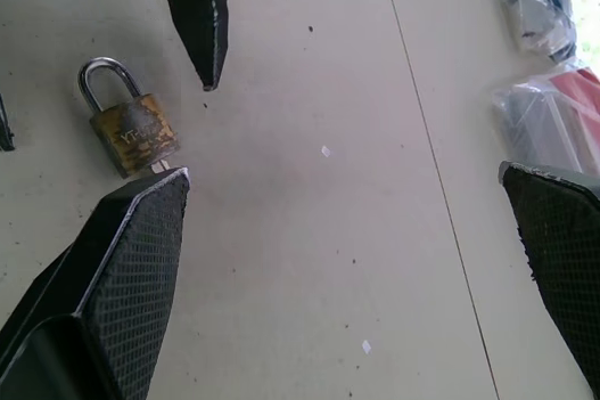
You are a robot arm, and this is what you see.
Query: Width across the small brass padlock seen at column 134, row 131, please.
Result: Maybe 0.025 m.
Query: How long is the small brass padlock seen at column 134, row 131?
Result: Around 0.043 m, longest side.
